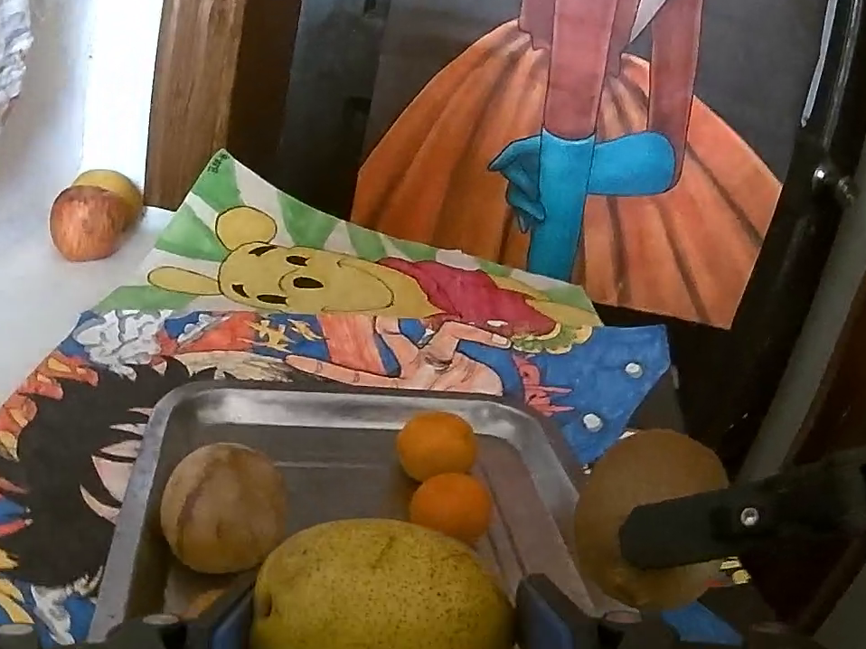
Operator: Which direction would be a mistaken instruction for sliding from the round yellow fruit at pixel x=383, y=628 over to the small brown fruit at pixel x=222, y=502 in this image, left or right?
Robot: Right.
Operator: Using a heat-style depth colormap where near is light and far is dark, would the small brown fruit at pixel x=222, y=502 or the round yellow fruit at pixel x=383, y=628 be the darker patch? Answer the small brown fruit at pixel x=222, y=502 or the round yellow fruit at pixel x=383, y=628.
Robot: The small brown fruit.
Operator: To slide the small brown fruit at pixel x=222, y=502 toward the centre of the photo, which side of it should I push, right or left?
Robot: Left.
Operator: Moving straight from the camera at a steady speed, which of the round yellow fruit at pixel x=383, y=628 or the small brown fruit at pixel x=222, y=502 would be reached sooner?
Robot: The round yellow fruit.
